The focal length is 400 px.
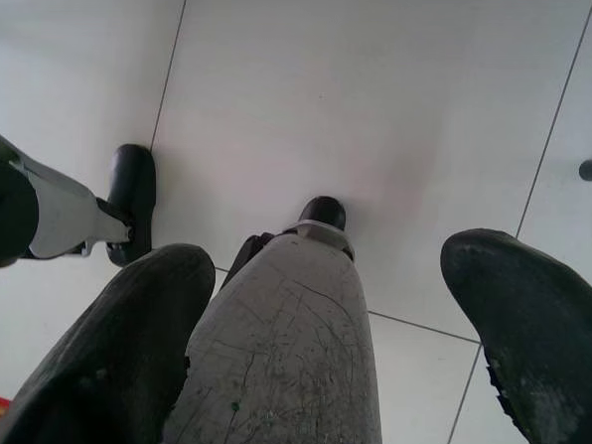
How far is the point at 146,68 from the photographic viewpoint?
1.919ft

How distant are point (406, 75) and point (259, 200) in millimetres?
267

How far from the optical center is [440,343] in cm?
58.5

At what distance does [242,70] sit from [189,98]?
0.294ft

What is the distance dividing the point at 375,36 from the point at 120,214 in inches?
17.11

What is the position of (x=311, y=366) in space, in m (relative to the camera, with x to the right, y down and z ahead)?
(0.004, 0.040, 0.112)

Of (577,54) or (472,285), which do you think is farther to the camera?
(577,54)

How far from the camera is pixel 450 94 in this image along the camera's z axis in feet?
1.770

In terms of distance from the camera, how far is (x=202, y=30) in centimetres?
57.2

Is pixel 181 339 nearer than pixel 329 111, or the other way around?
pixel 181 339

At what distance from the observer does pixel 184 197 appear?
596 mm

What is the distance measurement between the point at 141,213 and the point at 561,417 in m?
0.602

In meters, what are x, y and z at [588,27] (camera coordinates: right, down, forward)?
(0.382, -0.254, 0.519)

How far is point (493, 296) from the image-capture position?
81mm

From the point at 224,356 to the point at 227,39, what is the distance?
562mm

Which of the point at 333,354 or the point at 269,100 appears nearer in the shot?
the point at 333,354

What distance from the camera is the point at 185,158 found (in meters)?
0.592

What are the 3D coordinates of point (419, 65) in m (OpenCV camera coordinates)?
(0.168, -0.213, 0.540)

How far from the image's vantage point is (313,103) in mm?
562

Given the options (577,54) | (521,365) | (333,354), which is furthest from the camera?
(577,54)

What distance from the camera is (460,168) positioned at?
1.797 ft

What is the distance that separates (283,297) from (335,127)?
46.1 centimetres

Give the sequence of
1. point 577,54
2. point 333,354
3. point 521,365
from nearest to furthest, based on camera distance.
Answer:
point 521,365, point 333,354, point 577,54
